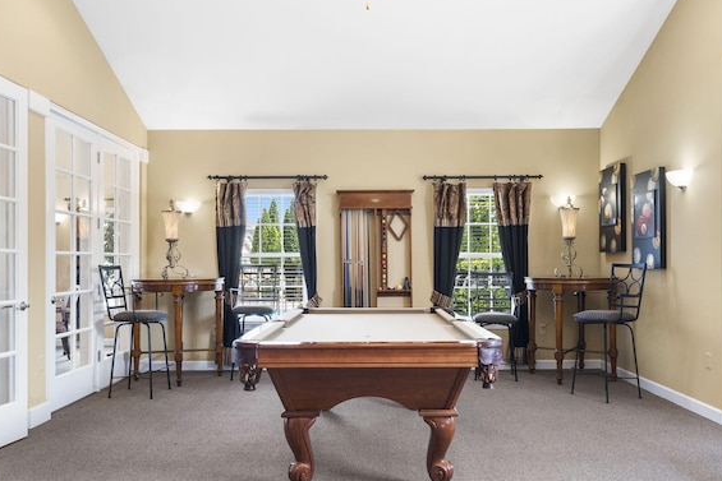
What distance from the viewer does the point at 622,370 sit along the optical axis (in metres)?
5.77

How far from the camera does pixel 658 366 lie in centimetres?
503

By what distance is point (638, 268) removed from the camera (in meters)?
5.23

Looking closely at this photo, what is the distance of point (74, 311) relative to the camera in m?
5.00

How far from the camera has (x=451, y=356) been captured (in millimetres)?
2669

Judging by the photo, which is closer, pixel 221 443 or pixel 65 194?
pixel 221 443

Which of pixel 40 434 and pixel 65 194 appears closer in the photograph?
pixel 40 434

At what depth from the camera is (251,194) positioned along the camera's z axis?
21.4 ft

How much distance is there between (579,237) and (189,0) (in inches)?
188

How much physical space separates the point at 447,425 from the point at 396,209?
372cm

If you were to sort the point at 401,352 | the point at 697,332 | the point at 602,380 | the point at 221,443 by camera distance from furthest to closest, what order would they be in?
the point at 602,380 → the point at 697,332 → the point at 221,443 → the point at 401,352

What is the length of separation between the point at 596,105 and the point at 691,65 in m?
1.53

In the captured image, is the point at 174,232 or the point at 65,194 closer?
the point at 65,194

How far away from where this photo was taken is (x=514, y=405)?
4721mm

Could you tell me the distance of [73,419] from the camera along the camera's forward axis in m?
4.40

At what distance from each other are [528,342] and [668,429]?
221 centimetres

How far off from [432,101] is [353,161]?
1121 millimetres

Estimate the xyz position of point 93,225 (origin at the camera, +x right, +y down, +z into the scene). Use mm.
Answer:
(-2526, -143, 5325)

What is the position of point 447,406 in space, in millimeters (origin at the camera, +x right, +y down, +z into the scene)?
(463, 884, 2933)

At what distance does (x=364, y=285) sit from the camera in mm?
6322

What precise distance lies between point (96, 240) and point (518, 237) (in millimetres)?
4415

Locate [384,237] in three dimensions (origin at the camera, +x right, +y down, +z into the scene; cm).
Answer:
(26, -3, 635)

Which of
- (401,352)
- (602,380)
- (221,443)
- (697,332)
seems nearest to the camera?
(401,352)
